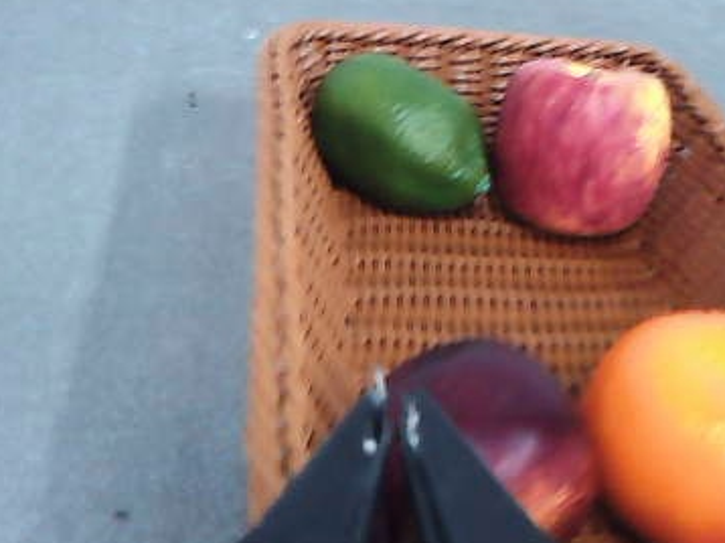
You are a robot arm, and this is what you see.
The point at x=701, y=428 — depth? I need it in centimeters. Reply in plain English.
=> The point at x=701, y=428 is at a depth of 23.6 cm.
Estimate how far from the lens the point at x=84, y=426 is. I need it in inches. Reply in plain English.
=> The distance from the camera to the point at x=84, y=426 is 11.9 in.
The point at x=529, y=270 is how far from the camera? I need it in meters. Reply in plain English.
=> The point at x=529, y=270 sits 0.372 m from the camera.
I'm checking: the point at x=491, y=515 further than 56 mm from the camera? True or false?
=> true
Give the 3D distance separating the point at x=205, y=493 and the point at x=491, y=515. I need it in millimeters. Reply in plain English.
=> The distance separating the point at x=205, y=493 and the point at x=491, y=515 is roughly 208 mm.
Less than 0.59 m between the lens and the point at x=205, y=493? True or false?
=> true
